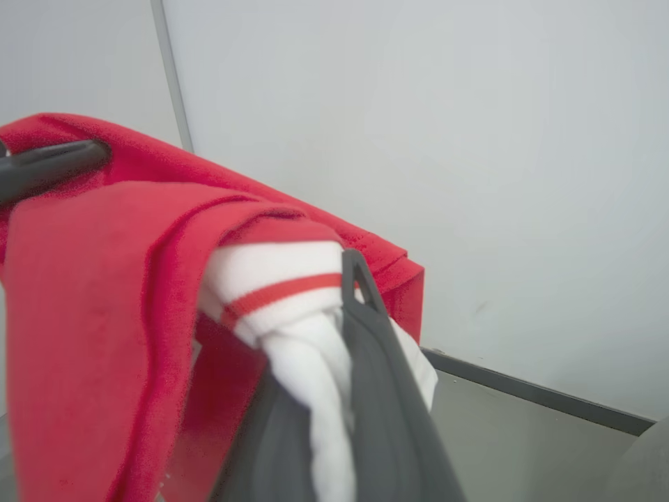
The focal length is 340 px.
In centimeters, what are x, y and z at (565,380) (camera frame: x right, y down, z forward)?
(45.8, 25.5, 67.3)

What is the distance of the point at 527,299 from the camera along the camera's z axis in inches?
25.72

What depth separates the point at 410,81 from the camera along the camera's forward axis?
2.029ft

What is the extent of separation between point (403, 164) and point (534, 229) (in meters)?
0.26

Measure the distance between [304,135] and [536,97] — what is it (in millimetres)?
431

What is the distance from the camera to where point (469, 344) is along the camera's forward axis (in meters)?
0.75

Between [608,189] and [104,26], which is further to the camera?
[104,26]

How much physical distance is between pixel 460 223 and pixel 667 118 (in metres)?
0.31

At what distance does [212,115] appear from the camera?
34.48 inches

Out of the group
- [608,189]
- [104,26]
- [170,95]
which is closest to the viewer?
[608,189]

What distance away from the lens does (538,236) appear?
0.60 meters

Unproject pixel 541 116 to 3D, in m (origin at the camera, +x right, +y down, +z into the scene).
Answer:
(0.311, -0.202, 0.541)

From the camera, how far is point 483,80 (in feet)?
1.84

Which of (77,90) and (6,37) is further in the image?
(77,90)

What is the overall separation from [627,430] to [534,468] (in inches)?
8.16

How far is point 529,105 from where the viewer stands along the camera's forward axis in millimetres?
544

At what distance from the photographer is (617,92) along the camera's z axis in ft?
1.59

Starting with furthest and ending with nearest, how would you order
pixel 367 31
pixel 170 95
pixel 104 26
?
pixel 170 95
pixel 104 26
pixel 367 31

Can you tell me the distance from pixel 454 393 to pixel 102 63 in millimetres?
1079

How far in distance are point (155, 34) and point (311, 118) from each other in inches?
18.30

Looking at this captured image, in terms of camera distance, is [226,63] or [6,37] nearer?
[6,37]

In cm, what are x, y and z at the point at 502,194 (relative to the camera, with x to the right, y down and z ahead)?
(28.8, -9.7, 61.0)

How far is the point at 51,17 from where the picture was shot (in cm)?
65.6
